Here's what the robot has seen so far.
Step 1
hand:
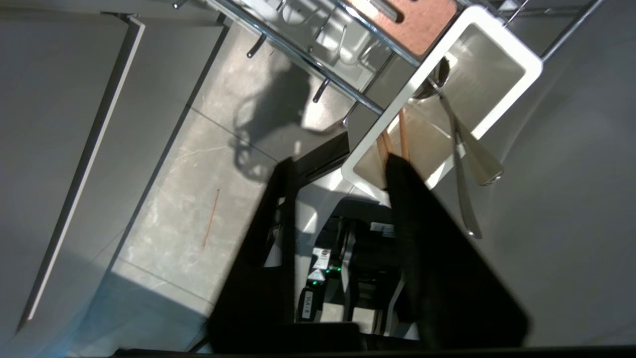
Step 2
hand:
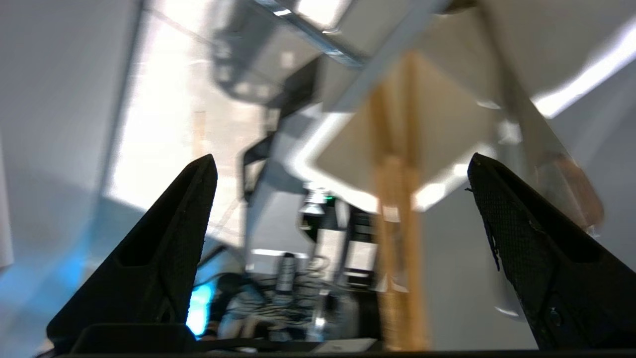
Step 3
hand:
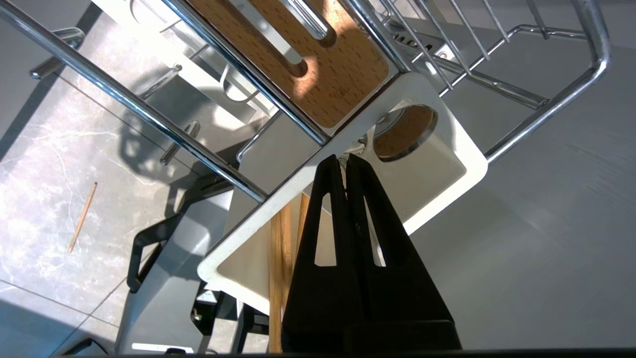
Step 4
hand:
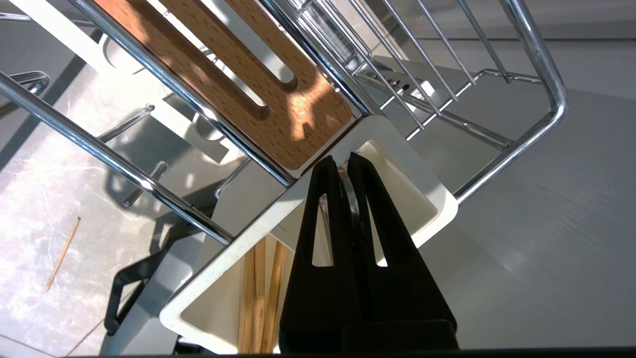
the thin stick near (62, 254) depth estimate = 806 millimeters
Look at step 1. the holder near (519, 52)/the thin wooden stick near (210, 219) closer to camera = The holder
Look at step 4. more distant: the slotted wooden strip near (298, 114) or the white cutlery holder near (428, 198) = The white cutlery holder
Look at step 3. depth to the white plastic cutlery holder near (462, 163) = 173 millimeters
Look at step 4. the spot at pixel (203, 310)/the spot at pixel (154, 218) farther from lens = The spot at pixel (154, 218)
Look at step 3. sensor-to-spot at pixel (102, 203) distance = 820 millimeters
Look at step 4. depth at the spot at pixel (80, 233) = 790 millimeters
